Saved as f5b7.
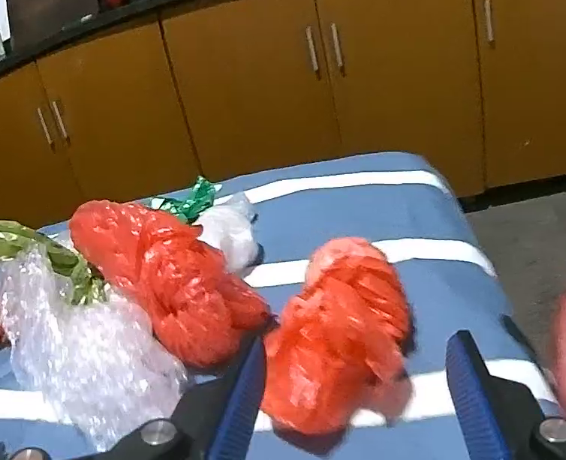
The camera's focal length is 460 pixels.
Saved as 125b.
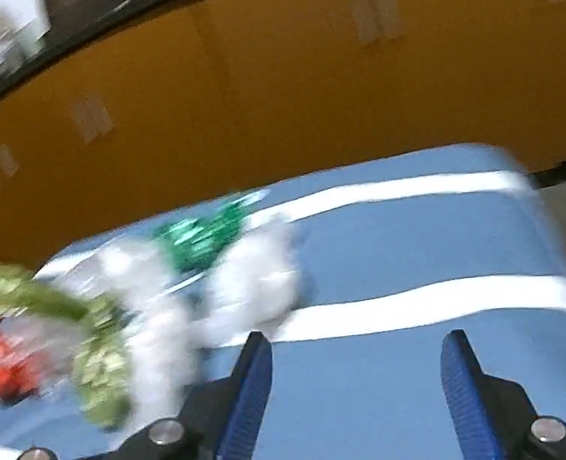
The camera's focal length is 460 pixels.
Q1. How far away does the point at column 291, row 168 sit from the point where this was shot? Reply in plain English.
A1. Relative to the camera, the point at column 291, row 168 sits at a depth of 1150 millimeters.

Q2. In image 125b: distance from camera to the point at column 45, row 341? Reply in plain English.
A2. The estimated depth of the point at column 45, row 341 from the camera is 303 millimeters.

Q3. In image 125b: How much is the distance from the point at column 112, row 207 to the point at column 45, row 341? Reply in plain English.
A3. The straight-line distance between the point at column 112, row 207 and the point at column 45, row 341 is 1071 millimeters.

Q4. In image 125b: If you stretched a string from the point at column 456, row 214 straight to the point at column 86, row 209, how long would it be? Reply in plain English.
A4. Going straight from the point at column 456, row 214 to the point at column 86, row 209 covers 1251 millimeters.

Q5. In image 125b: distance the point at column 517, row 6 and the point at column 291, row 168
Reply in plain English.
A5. The Euclidean distance from the point at column 517, row 6 to the point at column 291, row 168 measures 666 millimeters.

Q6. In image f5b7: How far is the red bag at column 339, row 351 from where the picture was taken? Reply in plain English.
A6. The distance from the camera to the red bag at column 339, row 351 is 218 millimeters.

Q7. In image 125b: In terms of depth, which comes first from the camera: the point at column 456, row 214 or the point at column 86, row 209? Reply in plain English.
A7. Measured from the camera, the closer of the point at column 456, row 214 and the point at column 86, row 209 is the point at column 456, row 214.

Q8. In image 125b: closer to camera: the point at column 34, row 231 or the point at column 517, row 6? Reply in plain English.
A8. From the camera's viewpoint, the closer of the point at column 34, row 231 and the point at column 517, row 6 is the point at column 517, row 6.

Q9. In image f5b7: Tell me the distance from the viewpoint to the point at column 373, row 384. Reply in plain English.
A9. From the lens, the point at column 373, row 384 is about 222 millimeters away.

